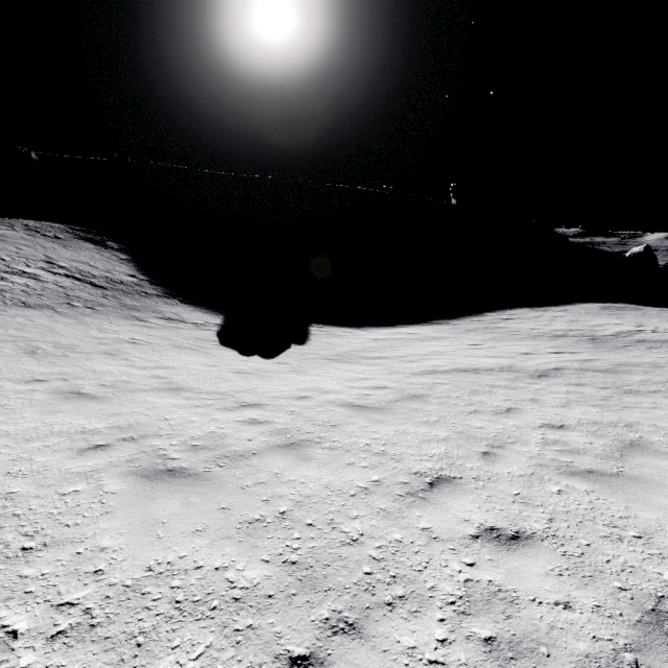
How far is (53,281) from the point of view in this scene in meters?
18.8

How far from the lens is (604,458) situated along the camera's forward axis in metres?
5.26

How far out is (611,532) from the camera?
350cm

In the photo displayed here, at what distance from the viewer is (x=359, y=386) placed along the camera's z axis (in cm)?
934

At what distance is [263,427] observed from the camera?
5.80 meters

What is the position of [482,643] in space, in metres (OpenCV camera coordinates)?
(1.03, 2.14, 2.31)

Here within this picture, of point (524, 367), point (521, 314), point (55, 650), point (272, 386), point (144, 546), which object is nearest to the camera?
point (55, 650)

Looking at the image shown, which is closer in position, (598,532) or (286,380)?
(598,532)

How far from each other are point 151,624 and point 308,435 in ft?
11.0

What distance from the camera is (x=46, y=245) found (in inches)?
998

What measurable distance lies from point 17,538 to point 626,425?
942cm

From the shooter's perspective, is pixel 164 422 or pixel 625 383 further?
pixel 625 383

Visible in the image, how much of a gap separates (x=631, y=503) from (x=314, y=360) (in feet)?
32.4

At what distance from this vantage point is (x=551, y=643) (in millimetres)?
2322

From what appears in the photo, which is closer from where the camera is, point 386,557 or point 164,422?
point 386,557

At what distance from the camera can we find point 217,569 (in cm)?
282

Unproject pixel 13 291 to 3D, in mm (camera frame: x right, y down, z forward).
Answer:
(-14947, -1969, 15555)

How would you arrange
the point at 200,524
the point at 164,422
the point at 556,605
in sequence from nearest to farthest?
1. the point at 556,605
2. the point at 200,524
3. the point at 164,422

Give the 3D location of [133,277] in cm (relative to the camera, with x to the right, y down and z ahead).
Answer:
(-1464, -415, 2434)

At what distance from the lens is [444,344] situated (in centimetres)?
1670

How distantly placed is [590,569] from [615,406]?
6.53 meters

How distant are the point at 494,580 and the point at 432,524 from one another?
0.79 metres

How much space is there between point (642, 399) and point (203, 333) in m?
15.8
